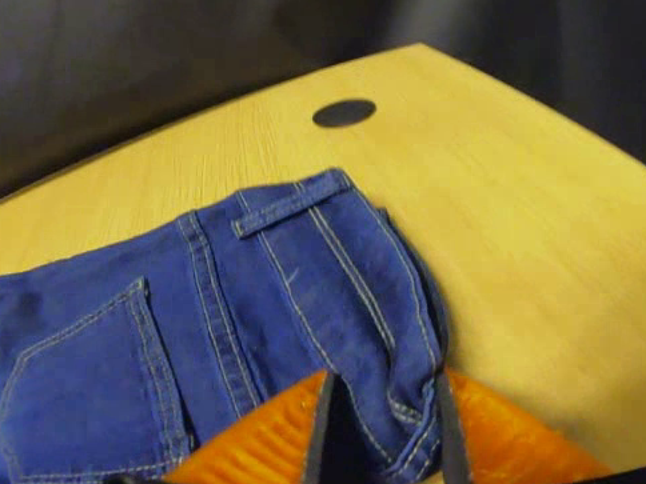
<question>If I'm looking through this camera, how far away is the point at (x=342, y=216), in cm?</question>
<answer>21.5 centimeters</answer>
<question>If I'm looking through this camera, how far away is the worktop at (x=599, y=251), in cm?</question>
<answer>17.8 centimeters</answer>
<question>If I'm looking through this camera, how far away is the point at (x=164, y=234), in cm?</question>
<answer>24.6 centimeters</answer>
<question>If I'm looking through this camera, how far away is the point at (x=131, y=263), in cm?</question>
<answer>23.7 centimeters</answer>
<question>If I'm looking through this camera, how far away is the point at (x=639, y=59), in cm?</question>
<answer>42.5 centimeters</answer>
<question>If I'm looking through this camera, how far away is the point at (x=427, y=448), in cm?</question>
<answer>11.8 centimeters</answer>
